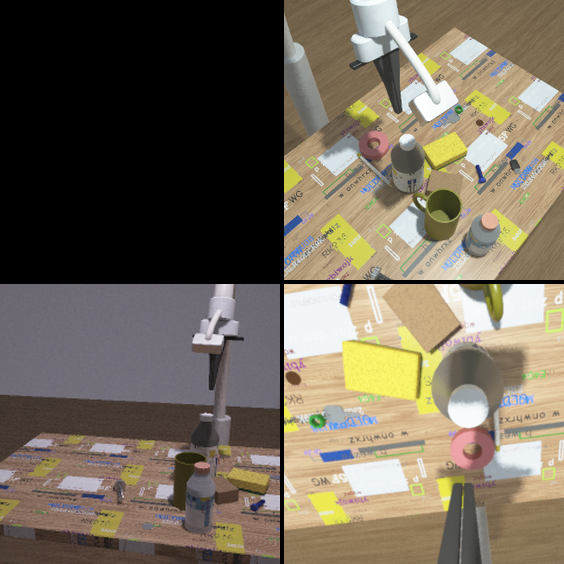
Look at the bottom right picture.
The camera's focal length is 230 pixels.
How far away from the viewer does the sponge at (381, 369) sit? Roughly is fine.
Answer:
Roughly 0.32 meters from the viewpoint.
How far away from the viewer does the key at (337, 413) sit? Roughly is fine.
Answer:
Roughly 0.38 meters from the viewpoint.
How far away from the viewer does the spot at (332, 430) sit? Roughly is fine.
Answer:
Roughly 0.40 meters from the viewpoint.
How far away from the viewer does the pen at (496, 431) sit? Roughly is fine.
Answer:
Roughly 0.34 meters from the viewpoint.
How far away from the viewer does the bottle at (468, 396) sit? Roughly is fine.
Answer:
Roughly 0.16 meters from the viewpoint.
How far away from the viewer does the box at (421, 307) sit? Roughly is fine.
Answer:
Roughly 0.28 meters from the viewpoint.
